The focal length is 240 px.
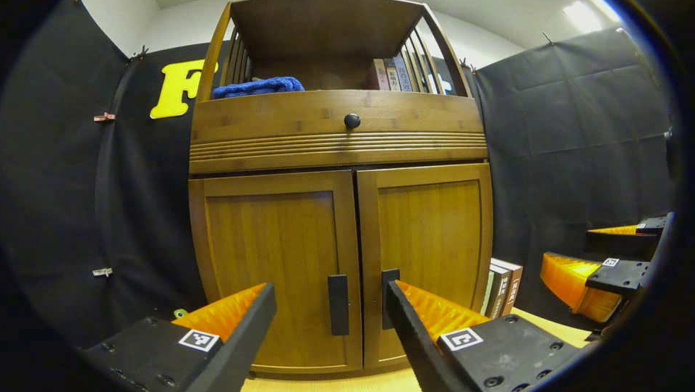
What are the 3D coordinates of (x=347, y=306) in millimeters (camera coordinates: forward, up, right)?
(352, -214, 3)

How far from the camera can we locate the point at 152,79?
613 mm

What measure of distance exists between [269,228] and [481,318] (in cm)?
33.3

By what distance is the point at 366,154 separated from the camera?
0.373 m

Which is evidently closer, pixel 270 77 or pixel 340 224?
pixel 340 224

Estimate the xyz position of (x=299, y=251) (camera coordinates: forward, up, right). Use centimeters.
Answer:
(36.7, -10.6, -7.8)

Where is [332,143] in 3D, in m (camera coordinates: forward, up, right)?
(0.366, 0.096, -0.024)

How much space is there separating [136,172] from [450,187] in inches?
40.76

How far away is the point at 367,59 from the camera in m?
0.776

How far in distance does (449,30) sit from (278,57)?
55.21 inches

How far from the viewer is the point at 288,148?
35.6 cm

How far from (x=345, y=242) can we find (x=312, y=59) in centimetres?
79.5

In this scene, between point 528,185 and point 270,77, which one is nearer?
point 270,77

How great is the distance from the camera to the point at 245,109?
0.347m

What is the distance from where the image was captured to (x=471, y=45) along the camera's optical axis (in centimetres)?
121.6

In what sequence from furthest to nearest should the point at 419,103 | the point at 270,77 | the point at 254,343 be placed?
the point at 270,77 > the point at 419,103 > the point at 254,343

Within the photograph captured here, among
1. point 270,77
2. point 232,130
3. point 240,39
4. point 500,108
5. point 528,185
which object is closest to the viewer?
point 232,130

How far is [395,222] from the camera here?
391mm

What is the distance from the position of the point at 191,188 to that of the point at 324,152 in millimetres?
240

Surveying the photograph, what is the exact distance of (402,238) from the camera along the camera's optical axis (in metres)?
0.394

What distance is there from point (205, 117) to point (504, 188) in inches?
50.42

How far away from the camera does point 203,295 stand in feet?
2.355
